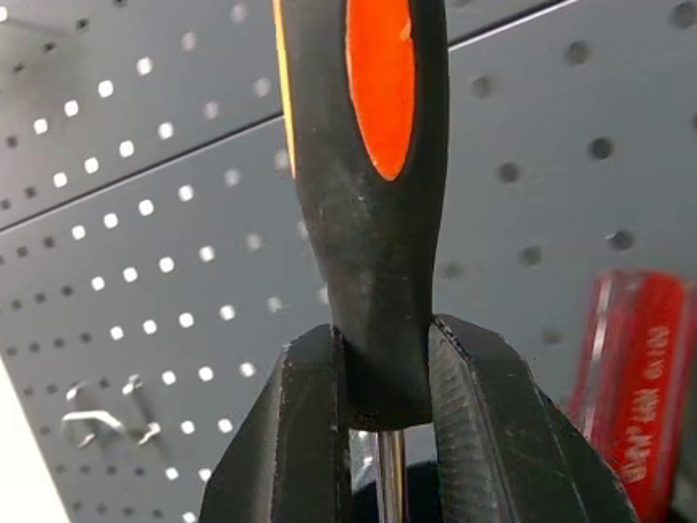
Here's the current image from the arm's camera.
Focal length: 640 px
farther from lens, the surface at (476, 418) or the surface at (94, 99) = surface at (94, 99)
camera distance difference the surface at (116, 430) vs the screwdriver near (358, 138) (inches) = 10.2
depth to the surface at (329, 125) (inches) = 3.5
